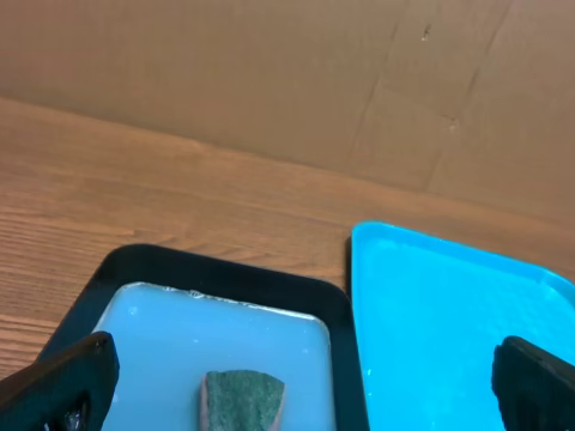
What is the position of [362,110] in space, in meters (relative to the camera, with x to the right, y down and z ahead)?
(0.114, -0.160, 0.588)

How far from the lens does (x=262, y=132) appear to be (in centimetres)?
60.5

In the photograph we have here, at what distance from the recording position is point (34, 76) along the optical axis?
0.563 meters

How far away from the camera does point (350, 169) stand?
63.7cm

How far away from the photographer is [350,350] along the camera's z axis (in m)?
0.293

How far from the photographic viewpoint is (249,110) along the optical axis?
588 millimetres

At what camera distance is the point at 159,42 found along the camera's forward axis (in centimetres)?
54.1

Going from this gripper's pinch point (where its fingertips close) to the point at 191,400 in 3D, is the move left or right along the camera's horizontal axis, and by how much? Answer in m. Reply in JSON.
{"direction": "left", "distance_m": 0.064}

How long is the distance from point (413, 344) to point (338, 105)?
0.375 metres

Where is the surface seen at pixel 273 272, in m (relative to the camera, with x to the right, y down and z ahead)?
(-0.011, 0.046, 0.313)

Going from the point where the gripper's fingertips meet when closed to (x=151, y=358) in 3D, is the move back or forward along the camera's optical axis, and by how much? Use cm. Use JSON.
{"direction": "forward", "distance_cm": 17.0}

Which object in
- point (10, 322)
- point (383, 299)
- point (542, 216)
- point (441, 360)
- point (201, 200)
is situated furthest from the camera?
point (542, 216)

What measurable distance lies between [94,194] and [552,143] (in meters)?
0.677

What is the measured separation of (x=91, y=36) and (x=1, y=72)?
0.467 ft

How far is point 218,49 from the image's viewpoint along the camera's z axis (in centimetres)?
54.6

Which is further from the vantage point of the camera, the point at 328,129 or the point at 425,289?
the point at 328,129

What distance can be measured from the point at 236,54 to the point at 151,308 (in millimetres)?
388

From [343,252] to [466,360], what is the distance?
0.166 metres

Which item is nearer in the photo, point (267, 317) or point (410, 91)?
point (267, 317)

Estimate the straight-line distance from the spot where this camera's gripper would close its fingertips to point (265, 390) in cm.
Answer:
16.2

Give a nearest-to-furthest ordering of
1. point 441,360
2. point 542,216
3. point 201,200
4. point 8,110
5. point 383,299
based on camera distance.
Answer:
point 441,360 → point 383,299 → point 201,200 → point 8,110 → point 542,216

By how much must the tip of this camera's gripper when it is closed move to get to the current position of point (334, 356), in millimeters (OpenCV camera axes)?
(33, 76, 206)

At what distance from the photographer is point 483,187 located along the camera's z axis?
65.5 centimetres

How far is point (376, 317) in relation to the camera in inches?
13.99

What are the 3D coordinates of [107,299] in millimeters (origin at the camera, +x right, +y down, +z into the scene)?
(-133, 63, 293)

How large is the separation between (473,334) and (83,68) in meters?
0.599

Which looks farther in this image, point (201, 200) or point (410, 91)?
point (410, 91)
